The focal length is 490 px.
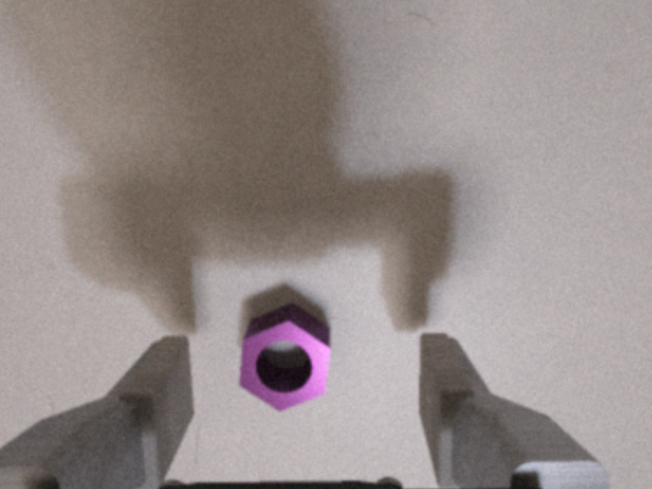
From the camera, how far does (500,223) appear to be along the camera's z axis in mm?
150

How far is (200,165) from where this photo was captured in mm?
146

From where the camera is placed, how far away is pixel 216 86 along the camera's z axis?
0.457 ft

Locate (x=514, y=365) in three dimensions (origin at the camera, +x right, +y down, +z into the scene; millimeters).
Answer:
(62, 39, 164)

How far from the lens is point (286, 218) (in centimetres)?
15.1

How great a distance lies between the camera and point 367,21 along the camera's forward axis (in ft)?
0.44

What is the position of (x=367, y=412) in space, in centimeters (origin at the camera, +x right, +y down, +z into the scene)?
(1.4, 5.5, 17.0)

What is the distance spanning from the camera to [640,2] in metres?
0.13

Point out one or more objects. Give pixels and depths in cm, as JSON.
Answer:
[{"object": "nut", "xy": [277, 377], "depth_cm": 15.9}]

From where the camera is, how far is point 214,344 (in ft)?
0.54

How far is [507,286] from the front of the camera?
0.16m
